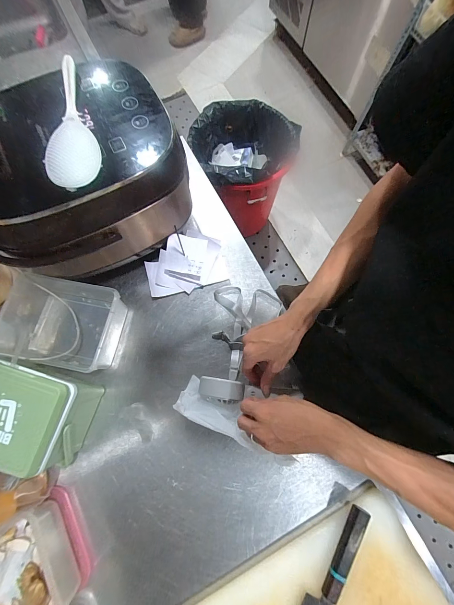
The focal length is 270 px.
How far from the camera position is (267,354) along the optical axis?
437 mm

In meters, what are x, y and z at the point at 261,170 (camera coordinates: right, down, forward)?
(0.129, -0.497, 1.023)

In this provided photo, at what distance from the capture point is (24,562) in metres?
0.442

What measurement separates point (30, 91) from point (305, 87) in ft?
6.543

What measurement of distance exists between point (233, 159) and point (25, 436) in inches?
50.25

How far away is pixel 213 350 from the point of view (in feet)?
1.827

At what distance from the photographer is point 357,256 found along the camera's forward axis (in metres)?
0.394

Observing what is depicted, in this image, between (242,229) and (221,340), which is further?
(242,229)

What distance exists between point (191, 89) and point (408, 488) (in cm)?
234.4

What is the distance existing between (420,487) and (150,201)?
1.701 ft

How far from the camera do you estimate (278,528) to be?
0.472 metres

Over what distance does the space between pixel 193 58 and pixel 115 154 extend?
7.450 feet

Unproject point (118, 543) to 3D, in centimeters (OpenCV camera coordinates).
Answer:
(-18.5, 41.2, 46.3)

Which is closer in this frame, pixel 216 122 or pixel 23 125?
pixel 23 125

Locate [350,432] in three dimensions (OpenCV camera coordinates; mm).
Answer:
(161, 170, 354)

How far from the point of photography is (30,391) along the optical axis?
1.280 ft

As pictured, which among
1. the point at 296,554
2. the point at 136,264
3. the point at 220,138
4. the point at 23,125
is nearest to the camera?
the point at 23,125

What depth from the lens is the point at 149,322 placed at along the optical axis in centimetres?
57.6

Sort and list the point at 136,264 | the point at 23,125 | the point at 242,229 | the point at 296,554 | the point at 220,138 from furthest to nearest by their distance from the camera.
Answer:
the point at 242,229 > the point at 220,138 > the point at 136,264 > the point at 296,554 > the point at 23,125

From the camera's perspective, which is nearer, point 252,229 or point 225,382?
point 225,382

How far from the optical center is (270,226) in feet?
5.066

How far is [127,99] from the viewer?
413mm

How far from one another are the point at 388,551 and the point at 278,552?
0.589ft
